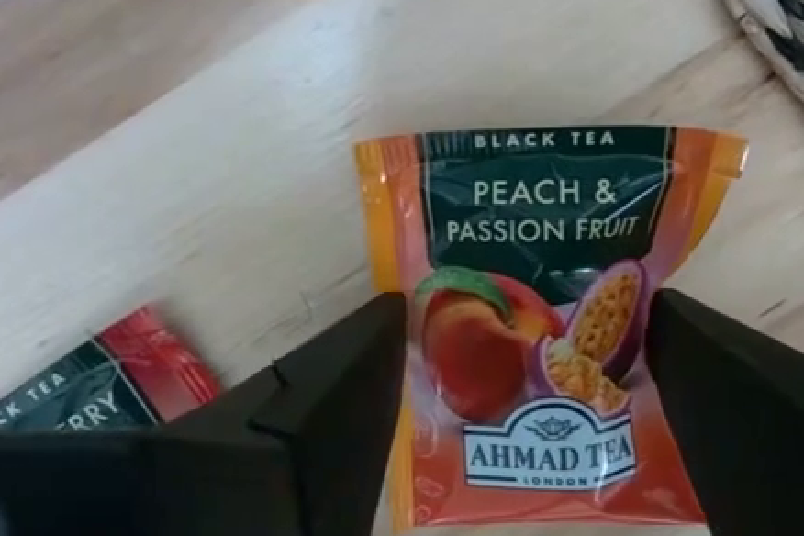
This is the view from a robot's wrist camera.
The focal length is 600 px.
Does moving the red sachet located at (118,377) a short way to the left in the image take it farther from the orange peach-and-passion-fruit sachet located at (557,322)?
Yes.

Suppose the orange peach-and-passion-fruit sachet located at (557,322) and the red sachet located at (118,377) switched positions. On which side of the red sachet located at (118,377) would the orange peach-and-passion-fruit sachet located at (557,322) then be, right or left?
Left.

